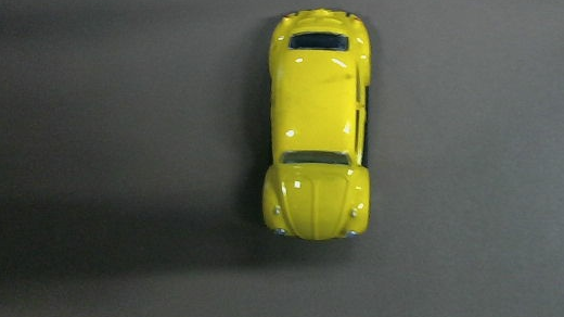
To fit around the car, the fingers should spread 41 mm.
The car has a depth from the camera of 208 mm.
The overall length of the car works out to 100 mm.
